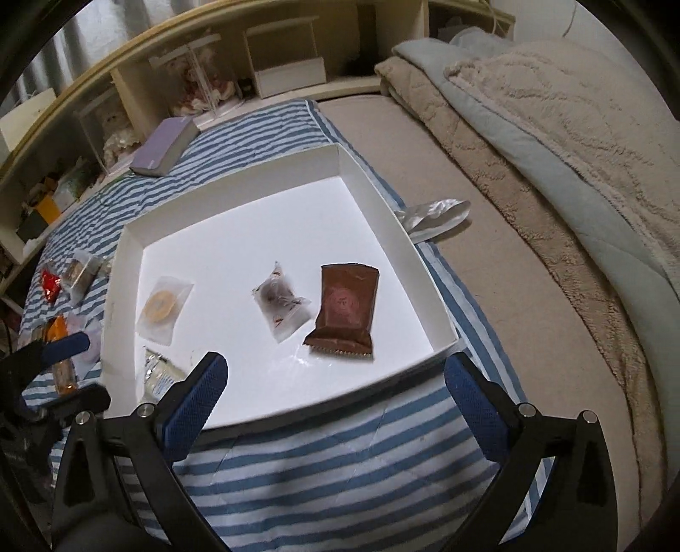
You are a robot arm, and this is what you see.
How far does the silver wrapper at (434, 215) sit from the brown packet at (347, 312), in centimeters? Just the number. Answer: 15.9
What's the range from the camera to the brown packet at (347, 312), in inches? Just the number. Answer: 8.5
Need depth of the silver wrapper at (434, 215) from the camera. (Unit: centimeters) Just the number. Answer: 28.0
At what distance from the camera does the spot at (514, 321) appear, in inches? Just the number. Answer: 8.7
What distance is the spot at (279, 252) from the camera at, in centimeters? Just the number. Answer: 27.1
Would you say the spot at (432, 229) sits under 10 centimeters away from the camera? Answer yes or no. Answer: No
